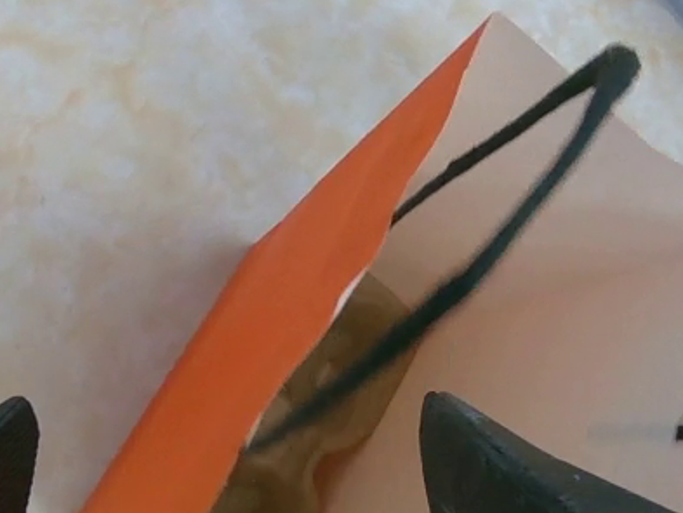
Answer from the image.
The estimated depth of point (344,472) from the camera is 0.420m.
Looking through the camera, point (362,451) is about 0.424m away.
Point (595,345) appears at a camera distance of 0.296m.
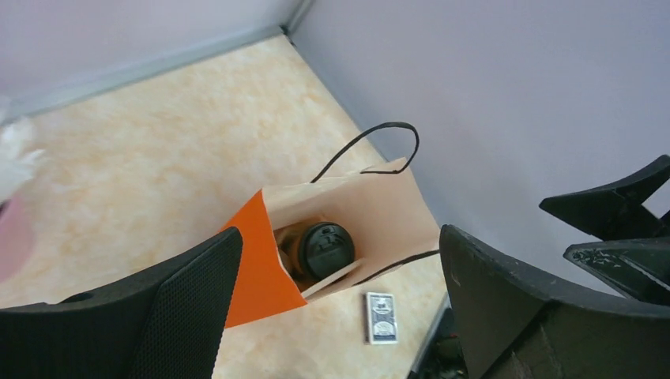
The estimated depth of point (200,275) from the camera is 0.105m.
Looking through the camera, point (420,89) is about 0.757m away.
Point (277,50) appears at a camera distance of 0.771m.
